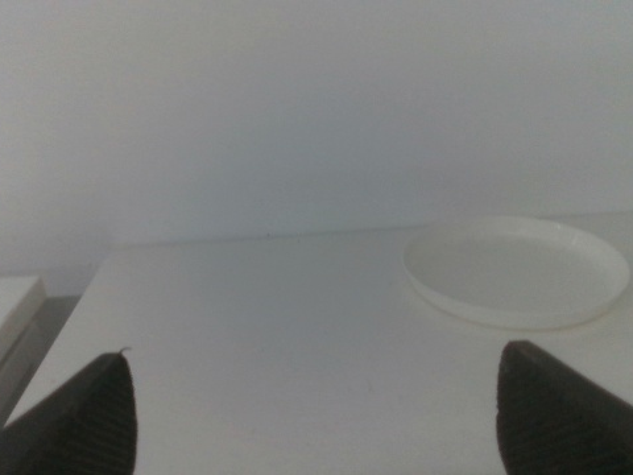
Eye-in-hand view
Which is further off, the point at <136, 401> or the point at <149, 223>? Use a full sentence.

Of the point at <136, 401> and the point at <149, 223>, the more remote from the camera is the point at <149, 223>.

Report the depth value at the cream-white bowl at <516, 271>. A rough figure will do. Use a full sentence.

The cream-white bowl at <516, 271> has a depth from the camera of 567 mm.

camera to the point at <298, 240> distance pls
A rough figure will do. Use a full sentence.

As far as I can tell, the point at <298, 240> is 657 mm from the camera.

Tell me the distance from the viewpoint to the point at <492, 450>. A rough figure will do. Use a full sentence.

Seen from the camera, the point at <492, 450> lies at a depth of 365 mm.

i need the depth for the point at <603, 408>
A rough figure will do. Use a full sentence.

In camera coordinates, the point at <603, 408> has a depth of 91 mm.

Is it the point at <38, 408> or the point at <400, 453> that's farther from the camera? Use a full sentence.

Between the point at <38, 408> and the point at <400, 453>, the object deeper in the scene is the point at <400, 453>.

